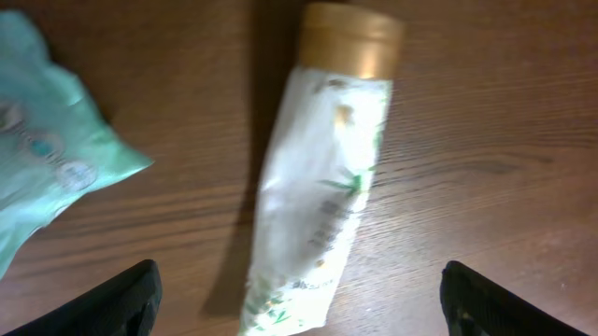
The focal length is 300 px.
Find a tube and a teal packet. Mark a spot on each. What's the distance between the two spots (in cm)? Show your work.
Tube: pixel (327, 135), depth ≈ 15.1 cm
Teal packet: pixel (65, 155), depth ≈ 13.7 cm
Difference in the image plane ≈ 12.1 cm
Depth difference = 15.1 - 13.7 = 1.4 cm
Distance = √(difference in the image plane² + depth difference²) = √(12.1² + 1.4²) = 12.2 cm
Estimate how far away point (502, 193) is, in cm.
25.3
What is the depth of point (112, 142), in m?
0.151
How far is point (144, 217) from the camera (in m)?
0.174
